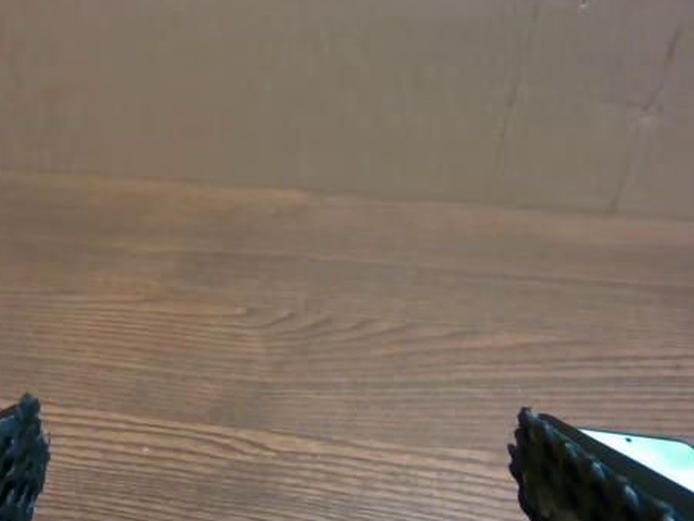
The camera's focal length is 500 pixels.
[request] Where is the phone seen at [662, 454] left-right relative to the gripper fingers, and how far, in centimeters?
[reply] Right: 21.7 centimeters
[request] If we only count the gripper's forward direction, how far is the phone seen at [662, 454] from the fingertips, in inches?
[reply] 5.3 inches
